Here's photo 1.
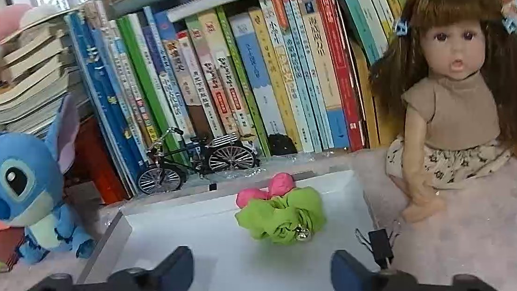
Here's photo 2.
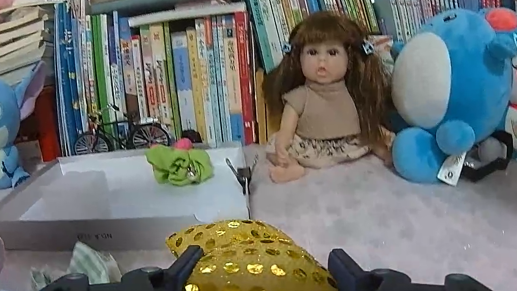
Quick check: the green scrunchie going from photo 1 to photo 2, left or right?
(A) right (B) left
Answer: B
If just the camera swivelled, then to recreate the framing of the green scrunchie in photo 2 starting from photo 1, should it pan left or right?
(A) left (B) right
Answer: B
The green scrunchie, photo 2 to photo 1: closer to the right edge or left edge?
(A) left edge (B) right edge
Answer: B
